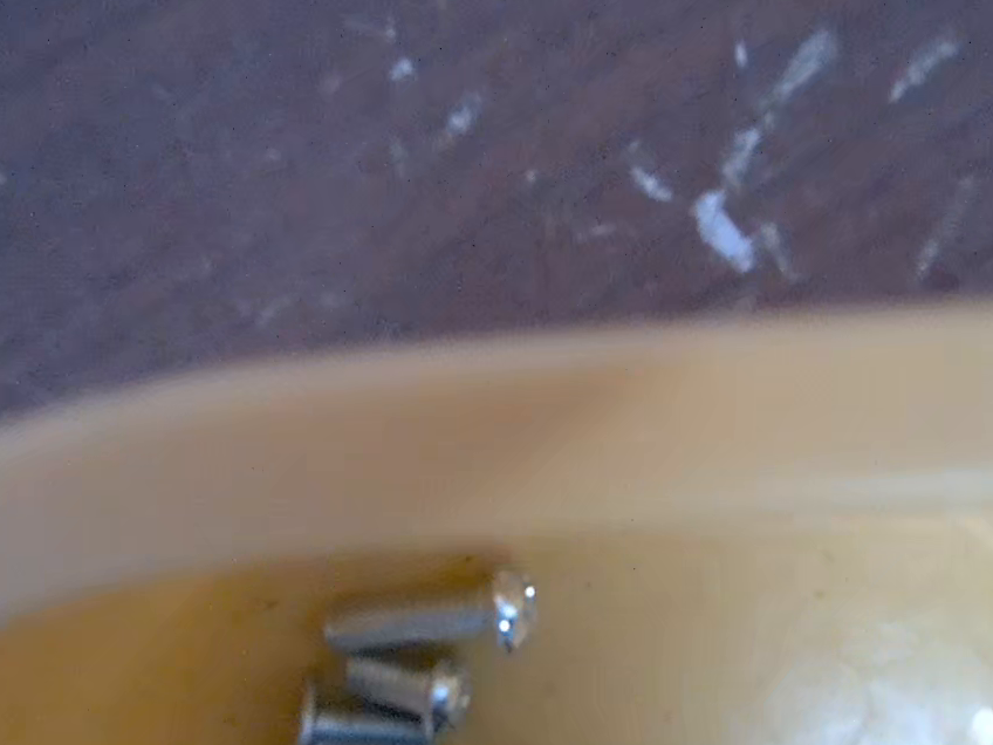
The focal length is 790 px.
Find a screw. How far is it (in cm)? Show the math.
Position in the image: (497, 608)
Edge pixels: (332, 612), (534, 609)
Size in the image = √((534 − 332)² + (612 − 609)²) = 202 px
Physical size ≈ 2.3 cm
Distance from the camera = focal length × physical size / size in the image = 790 × 2.3 / 202 = 9.0 cm
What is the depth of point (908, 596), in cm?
9.0
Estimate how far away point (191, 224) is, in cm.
8.8
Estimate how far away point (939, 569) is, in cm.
8.9
